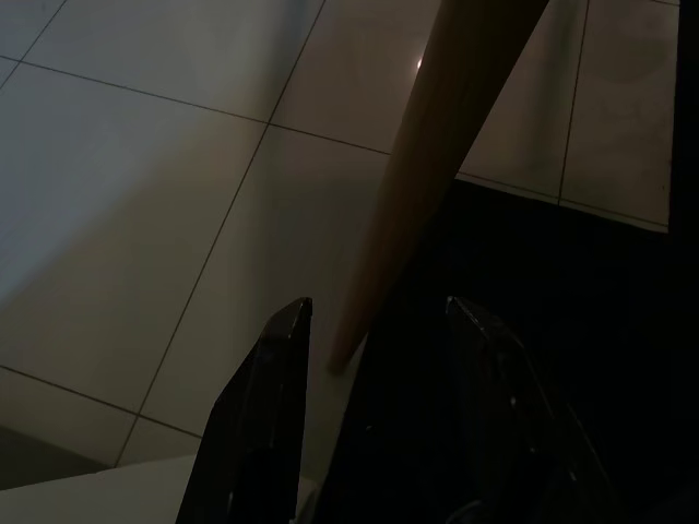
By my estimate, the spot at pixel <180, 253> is 81 centimeters from the camera.
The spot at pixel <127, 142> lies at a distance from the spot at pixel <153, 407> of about 54 centimeters.
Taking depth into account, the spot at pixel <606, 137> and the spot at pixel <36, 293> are 114 centimeters apart.
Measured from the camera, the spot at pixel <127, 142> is 90 centimeters away.
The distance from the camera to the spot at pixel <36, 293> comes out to 79 centimeters.
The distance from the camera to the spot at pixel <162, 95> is 94 centimeters.
